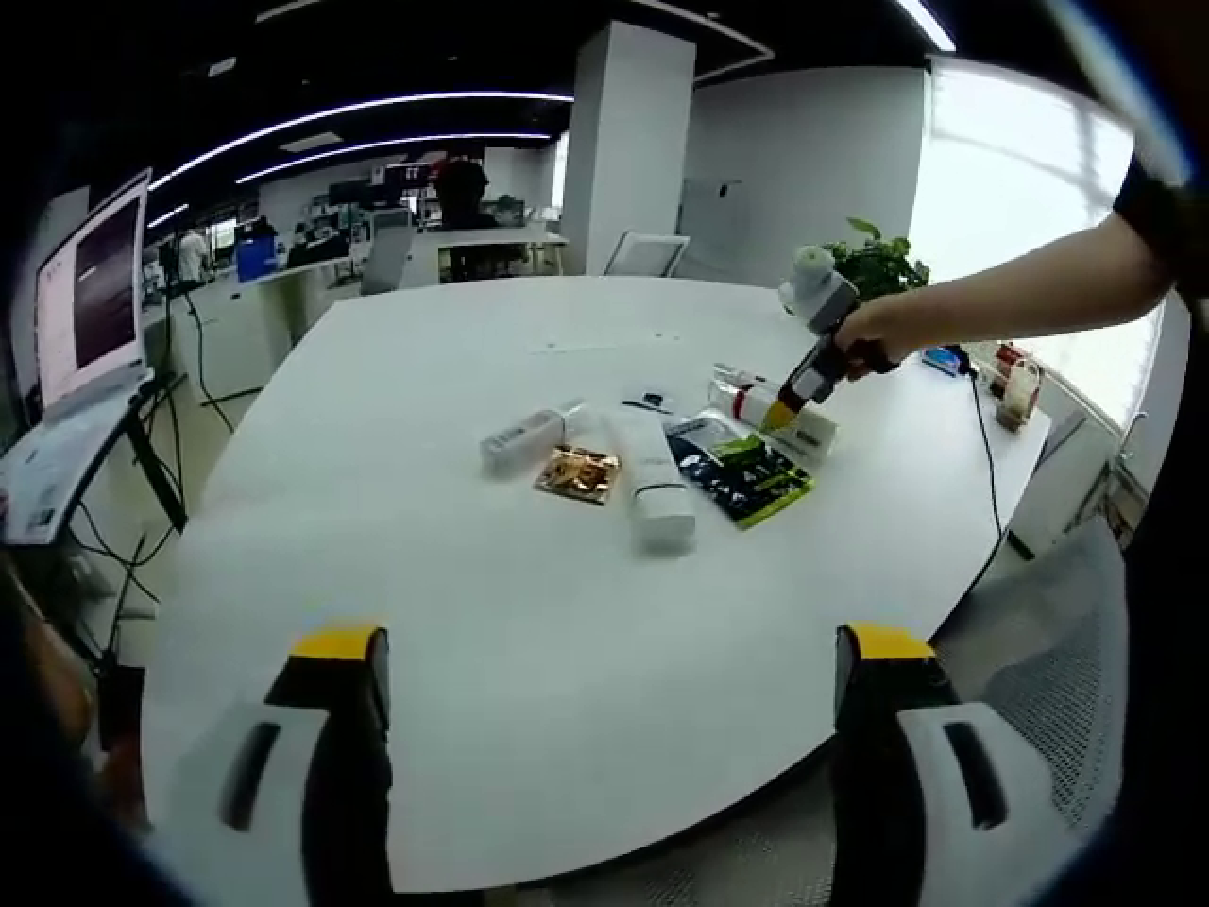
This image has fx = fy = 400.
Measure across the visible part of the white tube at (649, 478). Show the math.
Actual size ≈ 4.4 cm
Opposite edges: (627, 484), (678, 471)
Size in the image = √((678 − 627)² + (484 − 471)²) = 53 px
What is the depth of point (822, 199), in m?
2.14
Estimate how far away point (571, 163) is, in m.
2.56
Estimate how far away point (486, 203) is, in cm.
321.7
